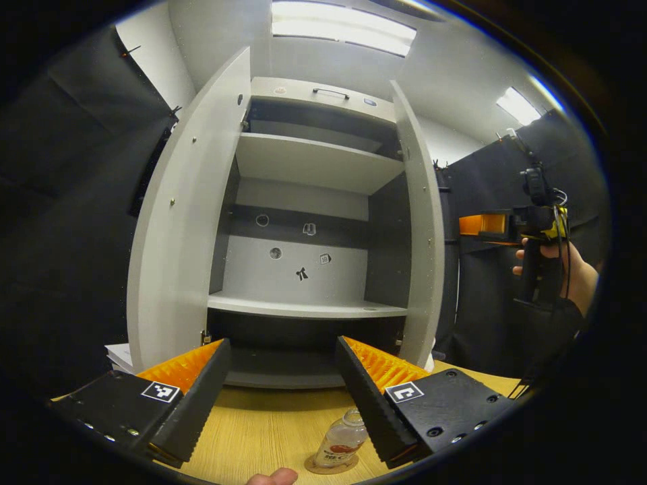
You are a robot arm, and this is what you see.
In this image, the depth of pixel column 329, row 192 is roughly 74.7cm.
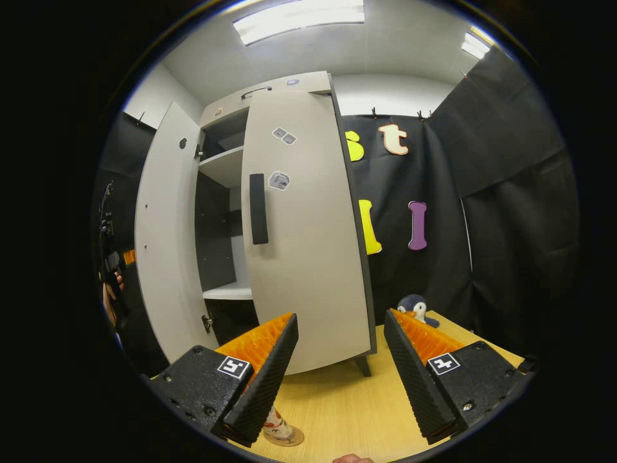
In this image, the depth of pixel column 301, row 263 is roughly 33.8cm.
